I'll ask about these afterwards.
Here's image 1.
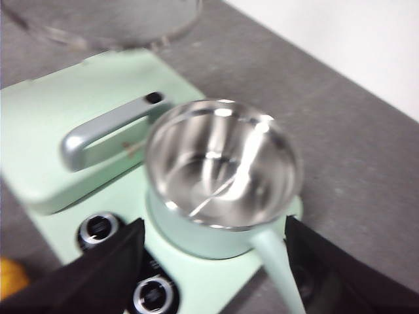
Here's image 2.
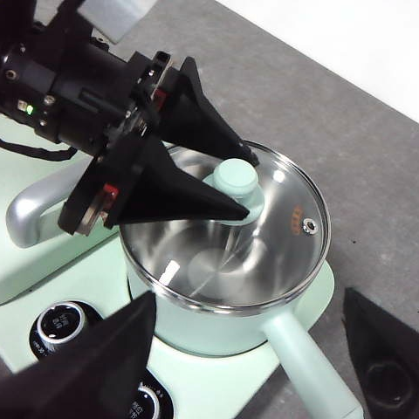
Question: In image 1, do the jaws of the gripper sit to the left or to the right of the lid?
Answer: Right

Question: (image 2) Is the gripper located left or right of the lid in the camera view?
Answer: Left

